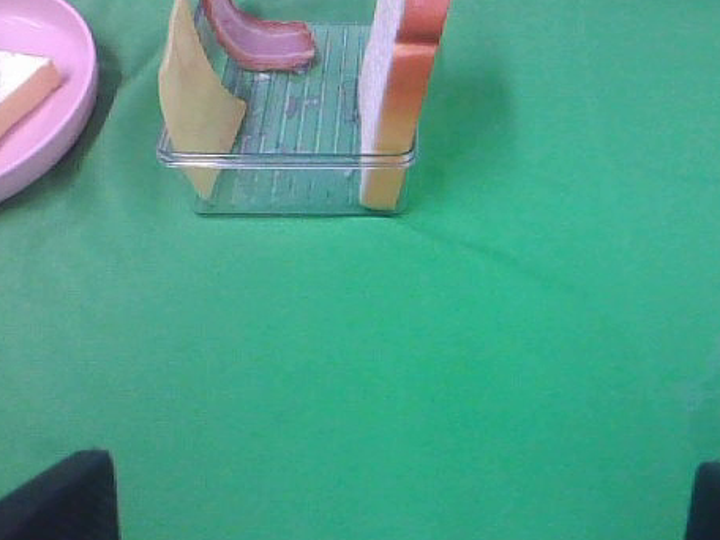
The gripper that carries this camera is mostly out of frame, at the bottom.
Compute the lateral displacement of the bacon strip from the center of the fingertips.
It comes to 0.084 meters left.
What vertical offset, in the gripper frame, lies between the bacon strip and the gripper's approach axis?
That's 0.049 meters up, gripper frame.
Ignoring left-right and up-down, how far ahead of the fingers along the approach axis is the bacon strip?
0.434 meters along the approach axis.
